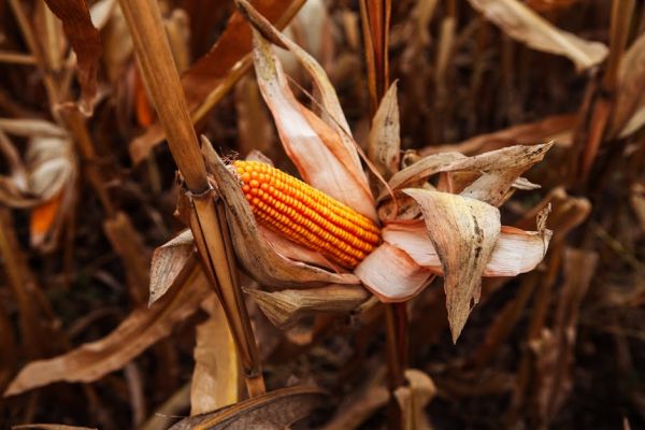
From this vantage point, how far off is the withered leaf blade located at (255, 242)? The camera is 0.968 meters from the withered leaf blade located at (255, 242).
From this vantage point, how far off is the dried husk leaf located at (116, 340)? The camera is 1.267 meters from the dried husk leaf located at (116, 340).
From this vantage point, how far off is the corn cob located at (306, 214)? The camera is 0.996 meters from the corn cob located at (306, 214).
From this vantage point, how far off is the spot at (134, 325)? The camera is 1.257 meters from the spot at (134, 325).
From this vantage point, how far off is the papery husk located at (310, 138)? The camera is 1.091 meters from the papery husk located at (310, 138).
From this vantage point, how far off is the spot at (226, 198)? The camera is 0.935 meters from the spot at (226, 198).
